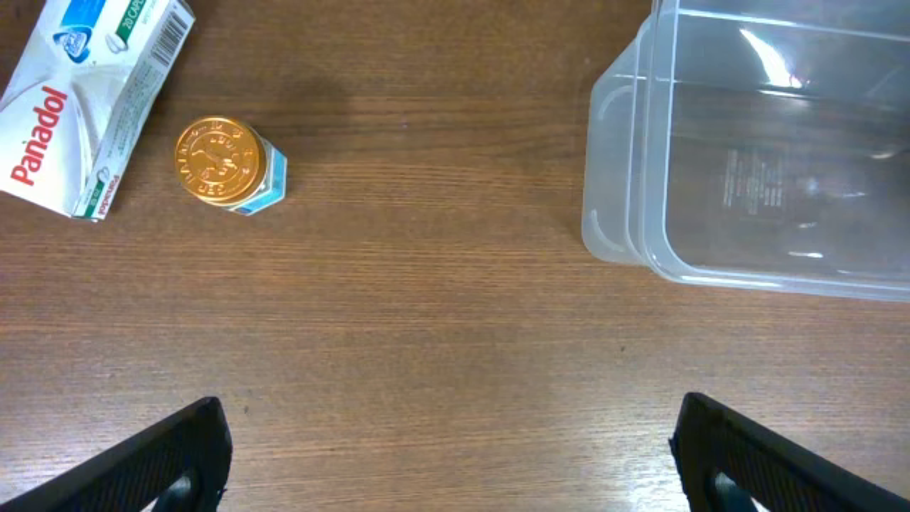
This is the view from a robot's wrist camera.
<question>Looking at this wrist-camera photo, should the end effector go up or down to be pointed right at the white Panadol box at <105, 43>?</question>
<answer>Up</answer>
<question>If the gripper were to line up with the white Panadol box at <105, 43>, would it shift left or right?</question>
<answer>Left</answer>
<question>How much farther forward along the gripper's axis is the white Panadol box at <105, 43> than the fingertips?</question>
<answer>Approximately 174 mm</answer>
